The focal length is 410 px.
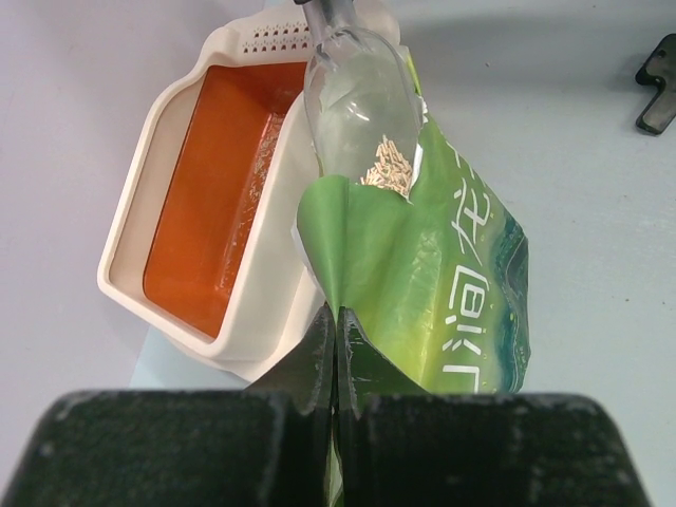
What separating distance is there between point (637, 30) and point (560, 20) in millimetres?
67

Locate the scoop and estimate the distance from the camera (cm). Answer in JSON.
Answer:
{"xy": [354, 106], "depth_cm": 19.2}

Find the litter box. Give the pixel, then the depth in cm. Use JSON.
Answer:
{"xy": [132, 255], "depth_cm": 49.2}

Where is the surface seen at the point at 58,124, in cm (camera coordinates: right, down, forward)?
(-34.7, -16.3, 50.1)

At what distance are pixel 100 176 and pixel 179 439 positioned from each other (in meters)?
0.623

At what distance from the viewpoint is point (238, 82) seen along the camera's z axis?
538 millimetres

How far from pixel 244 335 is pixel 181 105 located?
1.014 ft

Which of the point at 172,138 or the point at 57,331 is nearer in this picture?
the point at 172,138

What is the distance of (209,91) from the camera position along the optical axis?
20.46 inches

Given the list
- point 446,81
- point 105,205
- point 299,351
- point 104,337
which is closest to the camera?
point 299,351

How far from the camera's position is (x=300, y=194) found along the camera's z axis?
0.357 m

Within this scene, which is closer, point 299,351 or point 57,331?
point 299,351

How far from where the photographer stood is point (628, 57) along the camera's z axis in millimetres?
357

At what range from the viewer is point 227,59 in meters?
0.500

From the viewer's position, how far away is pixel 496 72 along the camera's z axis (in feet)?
1.382

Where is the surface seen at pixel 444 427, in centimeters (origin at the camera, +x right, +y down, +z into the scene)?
(0.8, 1.3, 3.2)

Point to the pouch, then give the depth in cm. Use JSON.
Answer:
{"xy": [465, 306], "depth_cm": 20.0}

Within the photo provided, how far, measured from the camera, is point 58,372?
59.0 centimetres

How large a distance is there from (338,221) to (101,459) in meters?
0.126

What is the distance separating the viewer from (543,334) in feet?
1.170
